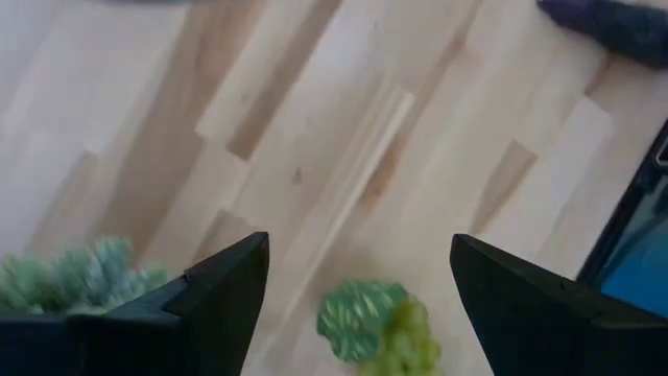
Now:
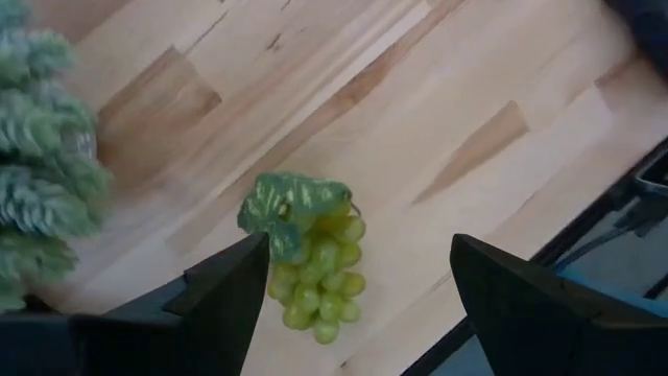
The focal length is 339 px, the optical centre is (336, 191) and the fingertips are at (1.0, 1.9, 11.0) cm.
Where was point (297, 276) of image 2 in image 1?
[383, 363]
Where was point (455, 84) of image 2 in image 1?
[457, 146]
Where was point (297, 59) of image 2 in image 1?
[320, 180]
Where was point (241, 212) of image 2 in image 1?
[319, 324]
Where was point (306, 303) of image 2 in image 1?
out of view
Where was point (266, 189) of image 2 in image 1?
[335, 305]
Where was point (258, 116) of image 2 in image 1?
[305, 236]
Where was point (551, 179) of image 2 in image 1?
[574, 190]
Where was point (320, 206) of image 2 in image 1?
[385, 312]
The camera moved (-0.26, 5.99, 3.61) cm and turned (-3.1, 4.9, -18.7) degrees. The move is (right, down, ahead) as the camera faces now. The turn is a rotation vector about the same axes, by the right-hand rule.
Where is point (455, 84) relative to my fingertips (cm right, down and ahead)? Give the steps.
In image 1: (457, 146)
Lens distortion: small
Without the rotation = (457, 146) rotated by (3.1, -4.9, 18.7) degrees = (437, 165)
Disparity in y = 165 − 84 = 81 px
Pixels from centre = 165 − 191 = -26 px
Depth = (focal length × move down − pixels from centre × move ahead) ÷ disparity = (339 × 5.99 − (-26) × 3.61) ÷ 81 = (2030.61 − (-93.86)) ÷ 81 = 2124.47 ÷ 81 = 26.2 cm
Right of the camera = (x − centre x) × depth ÷ focal length = (455 − 336) × 26.2 ÷ 339 = 9.2 cm
Down from the camera = (y − centre y) × depth ÷ focal length = (84 − 191) × 26.2 ÷ 339 = -8.3 cm
Offset = (right, down, depth) − fingertips = (9.2, -8.3, 26.2) − (1.0, 1.9, 11.0) = (8.2, -10.2, 15.2) cm
Would the fingertips close on that exact spot? no
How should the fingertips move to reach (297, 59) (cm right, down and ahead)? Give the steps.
In image 1: (320, 180)
Lens distortion: small
Without the rotation = (320, 180) rotated by (3.1, -4.9, 18.7) degrees = (299, 152)
Disparity in y = 152 − 59 = 93 px
Pixels from centre = 152 − 191 = -39 px
Depth = (focal length × move down − pixels from centre × move ahead) ÷ disparity = (339 × 5.99 − (-39) × 3.61) ÷ 93 = (2030.61 − (-140.79)) ÷ 93 = 2171.4 ÷ 93 = 23.3 cm
Right of the camera = (x − centre x) × depth ÷ focal length = (297 − 336) × 23.3 ÷ 339 = -2.7 cm
Down from the camera = (y − centre y) × depth ÷ focal length = (59 − 191) × 23.3 ÷ 339 = -9.1 cm
Offset = (right, down, depth) − fingertips = (-2.7, -9.1, 23.3) − (1.0, 1.9, 11.0) = (-3.7, -11.0, 12.3) cm
Would the fingertips close on that exact spot? no
